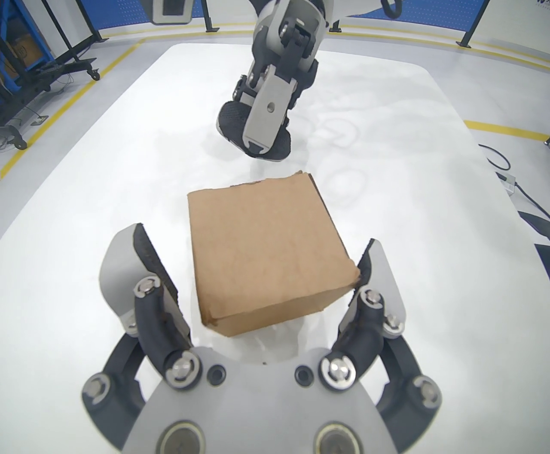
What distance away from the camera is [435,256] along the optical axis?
19.5 cm

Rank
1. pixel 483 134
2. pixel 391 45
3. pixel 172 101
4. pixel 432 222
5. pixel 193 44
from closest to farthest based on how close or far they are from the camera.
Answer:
pixel 432 222, pixel 172 101, pixel 193 44, pixel 483 134, pixel 391 45

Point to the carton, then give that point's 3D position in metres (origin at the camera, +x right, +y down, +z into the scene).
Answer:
(262,250), at (0.000, 0.010, 0.104)

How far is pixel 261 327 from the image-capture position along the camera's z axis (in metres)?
0.152

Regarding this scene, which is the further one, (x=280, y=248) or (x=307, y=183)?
(x=307, y=183)

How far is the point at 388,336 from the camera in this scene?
77mm

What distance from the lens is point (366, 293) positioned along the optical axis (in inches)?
3.35

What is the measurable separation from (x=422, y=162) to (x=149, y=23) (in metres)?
3.571

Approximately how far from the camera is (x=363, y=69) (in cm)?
40.7

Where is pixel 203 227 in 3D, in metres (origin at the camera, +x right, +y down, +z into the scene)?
(-0.033, -0.002, 0.114)

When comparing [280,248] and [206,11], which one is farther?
[206,11]

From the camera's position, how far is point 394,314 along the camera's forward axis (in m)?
0.082

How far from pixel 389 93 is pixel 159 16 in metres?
0.388

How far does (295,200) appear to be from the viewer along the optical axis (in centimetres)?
12.2

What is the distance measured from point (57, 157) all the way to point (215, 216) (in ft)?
5.817

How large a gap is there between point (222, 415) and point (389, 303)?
75 mm

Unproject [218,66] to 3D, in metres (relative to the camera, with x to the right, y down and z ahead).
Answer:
(-0.089, -0.331, 0.401)

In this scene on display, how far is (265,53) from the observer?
129mm
